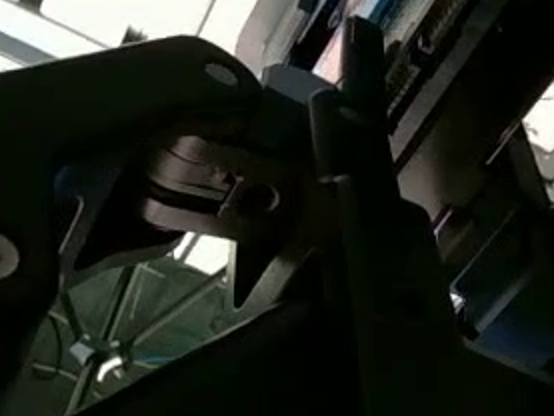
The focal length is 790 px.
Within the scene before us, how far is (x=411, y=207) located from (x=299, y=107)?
29mm

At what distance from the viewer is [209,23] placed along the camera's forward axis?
0.30 meters

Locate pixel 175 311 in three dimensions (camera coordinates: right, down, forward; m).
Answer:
(-0.143, 0.146, 1.165)

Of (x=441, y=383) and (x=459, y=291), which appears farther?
(x=459, y=291)

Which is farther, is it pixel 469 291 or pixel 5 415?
pixel 469 291

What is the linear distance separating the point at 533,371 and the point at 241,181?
0.05 metres

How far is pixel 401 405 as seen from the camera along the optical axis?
72 mm

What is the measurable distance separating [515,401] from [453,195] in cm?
5.6

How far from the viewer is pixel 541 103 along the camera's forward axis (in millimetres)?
278

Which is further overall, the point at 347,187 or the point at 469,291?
the point at 469,291

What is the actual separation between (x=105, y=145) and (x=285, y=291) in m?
0.03

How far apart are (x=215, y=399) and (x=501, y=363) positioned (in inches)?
1.33

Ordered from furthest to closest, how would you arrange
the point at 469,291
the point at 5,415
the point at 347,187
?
the point at 469,291 > the point at 347,187 > the point at 5,415

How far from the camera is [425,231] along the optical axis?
0.10m

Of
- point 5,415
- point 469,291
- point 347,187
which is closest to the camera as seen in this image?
point 5,415

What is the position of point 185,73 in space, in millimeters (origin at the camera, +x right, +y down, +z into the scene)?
(-12, -19, 110)

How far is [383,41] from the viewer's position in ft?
0.48

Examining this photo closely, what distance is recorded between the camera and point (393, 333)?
0.08m

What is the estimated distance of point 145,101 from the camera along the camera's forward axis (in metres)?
0.10

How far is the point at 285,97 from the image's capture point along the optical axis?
0.12m

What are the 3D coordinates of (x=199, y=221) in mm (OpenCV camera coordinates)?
(-10, 2, 110)

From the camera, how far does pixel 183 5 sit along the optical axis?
0.29m
